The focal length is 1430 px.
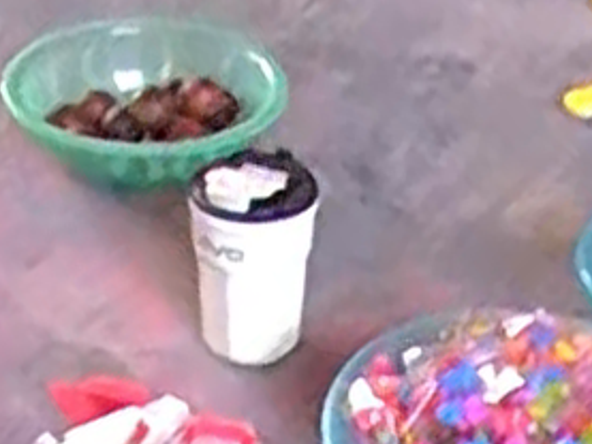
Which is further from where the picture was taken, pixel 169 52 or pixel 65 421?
pixel 169 52

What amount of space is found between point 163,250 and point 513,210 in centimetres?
31.8

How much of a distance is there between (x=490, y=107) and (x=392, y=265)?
298 millimetres

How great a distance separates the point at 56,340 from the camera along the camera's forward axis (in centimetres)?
105.0

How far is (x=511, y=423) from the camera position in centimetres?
81.5

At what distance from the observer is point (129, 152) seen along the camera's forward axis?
1183 millimetres

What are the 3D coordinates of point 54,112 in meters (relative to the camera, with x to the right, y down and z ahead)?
(-0.212, -0.097, 1.254)

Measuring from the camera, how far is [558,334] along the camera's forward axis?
86.9cm

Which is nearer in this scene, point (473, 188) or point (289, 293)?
point (289, 293)

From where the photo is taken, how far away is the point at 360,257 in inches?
43.25

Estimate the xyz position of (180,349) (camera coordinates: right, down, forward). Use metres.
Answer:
(-0.082, 0.091, 1.014)

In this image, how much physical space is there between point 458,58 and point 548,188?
27.5cm

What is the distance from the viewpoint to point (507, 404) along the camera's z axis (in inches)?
32.34

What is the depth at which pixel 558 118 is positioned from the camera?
1315 millimetres

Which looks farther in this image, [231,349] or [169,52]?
[169,52]

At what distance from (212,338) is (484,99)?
477 mm

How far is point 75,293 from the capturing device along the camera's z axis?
1.072 meters

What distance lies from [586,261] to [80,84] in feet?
1.658

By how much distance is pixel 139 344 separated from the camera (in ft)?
3.334

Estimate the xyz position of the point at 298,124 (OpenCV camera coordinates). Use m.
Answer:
(0.001, -0.083, 1.230)

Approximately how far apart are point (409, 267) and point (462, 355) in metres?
0.253
